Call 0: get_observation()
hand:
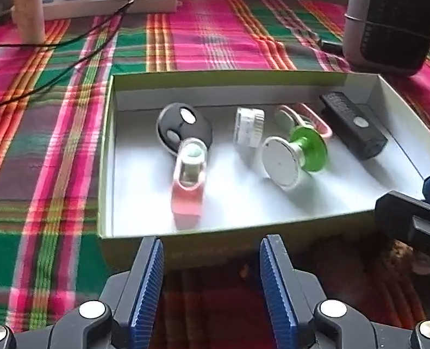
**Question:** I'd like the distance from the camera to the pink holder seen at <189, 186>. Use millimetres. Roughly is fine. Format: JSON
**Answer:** {"result_mm": 191}

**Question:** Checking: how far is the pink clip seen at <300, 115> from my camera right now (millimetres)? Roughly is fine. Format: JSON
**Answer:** {"result_mm": 254}

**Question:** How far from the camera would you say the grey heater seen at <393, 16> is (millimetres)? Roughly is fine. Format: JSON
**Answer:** {"result_mm": 307}

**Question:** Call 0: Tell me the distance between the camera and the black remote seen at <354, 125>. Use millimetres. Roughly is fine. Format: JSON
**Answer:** {"result_mm": 240}

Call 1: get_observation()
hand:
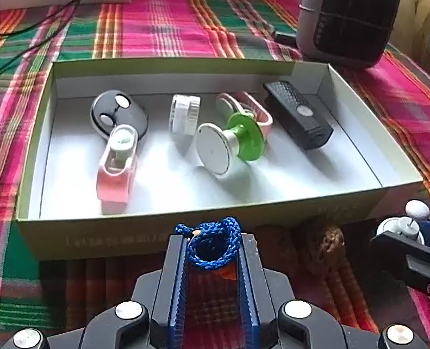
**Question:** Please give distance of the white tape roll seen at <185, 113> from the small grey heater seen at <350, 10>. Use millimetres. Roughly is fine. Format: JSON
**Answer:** {"result_mm": 243}

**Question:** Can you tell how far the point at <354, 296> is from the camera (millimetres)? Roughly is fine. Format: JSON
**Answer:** {"result_mm": 171}

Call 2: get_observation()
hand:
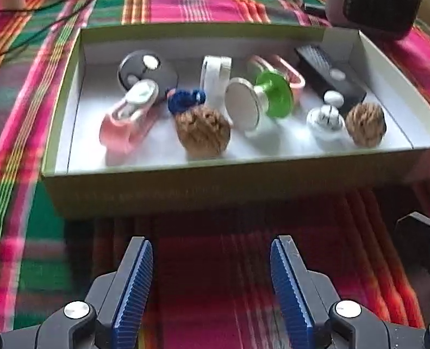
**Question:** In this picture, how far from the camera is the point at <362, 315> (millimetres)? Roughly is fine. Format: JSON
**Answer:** {"result_mm": 74}

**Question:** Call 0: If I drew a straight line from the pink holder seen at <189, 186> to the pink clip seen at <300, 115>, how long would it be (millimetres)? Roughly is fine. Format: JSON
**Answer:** {"result_mm": 116}

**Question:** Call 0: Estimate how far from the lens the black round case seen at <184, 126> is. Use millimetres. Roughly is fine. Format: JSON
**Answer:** {"result_mm": 223}

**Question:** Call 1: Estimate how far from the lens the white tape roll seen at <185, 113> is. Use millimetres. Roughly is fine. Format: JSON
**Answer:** {"result_mm": 218}

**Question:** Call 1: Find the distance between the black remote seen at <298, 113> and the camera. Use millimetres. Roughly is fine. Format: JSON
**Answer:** {"result_mm": 241}

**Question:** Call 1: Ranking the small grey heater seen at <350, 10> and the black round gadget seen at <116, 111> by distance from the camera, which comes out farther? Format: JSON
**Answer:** {"result": "small grey heater"}

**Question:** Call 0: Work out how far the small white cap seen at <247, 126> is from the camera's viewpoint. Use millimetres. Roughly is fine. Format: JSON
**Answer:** {"result_mm": 225}

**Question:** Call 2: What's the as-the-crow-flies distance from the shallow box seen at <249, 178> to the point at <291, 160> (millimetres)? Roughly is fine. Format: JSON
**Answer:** {"result_mm": 21}

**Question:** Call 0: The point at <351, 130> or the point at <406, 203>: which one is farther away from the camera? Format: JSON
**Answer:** {"result": "point at <351, 130>"}

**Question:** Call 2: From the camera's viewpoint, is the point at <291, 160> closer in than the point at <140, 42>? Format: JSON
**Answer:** {"result": true}

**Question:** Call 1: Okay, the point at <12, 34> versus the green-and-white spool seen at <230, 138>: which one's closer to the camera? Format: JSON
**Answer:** {"result": "green-and-white spool seen at <230, 138>"}

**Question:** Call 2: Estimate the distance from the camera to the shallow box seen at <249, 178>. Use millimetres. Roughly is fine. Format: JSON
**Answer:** {"result_mm": 154}

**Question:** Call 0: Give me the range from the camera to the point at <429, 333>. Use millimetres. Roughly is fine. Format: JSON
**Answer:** {"result_mm": 64}

